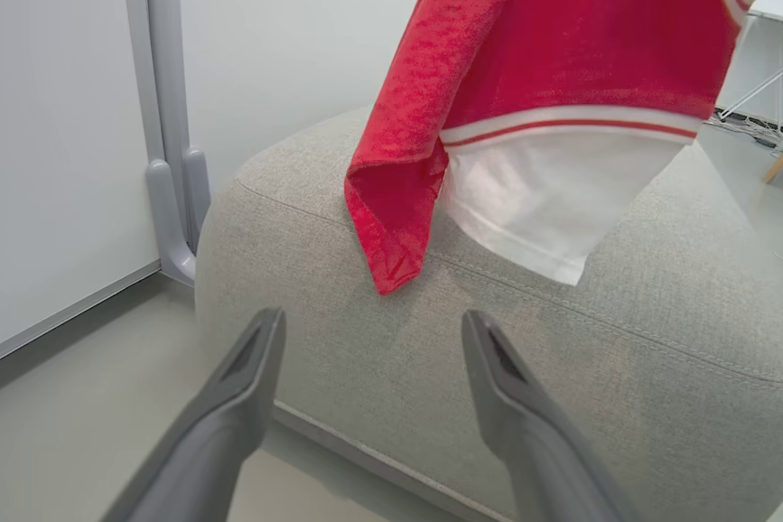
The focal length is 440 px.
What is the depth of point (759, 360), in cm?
29.3
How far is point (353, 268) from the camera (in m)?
0.36
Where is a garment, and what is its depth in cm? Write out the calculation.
Position in the image: (551, 88)
Opposite edges: (361, 140), (691, 140)
Size in pixels = 691 - 361 = 330 px
Physical size ≈ 18.8 cm
Distance from the camera = focal length × physical size / size in pixels = 440 × 18.8 / 330 = 25.1 cm
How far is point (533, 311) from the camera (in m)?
0.32
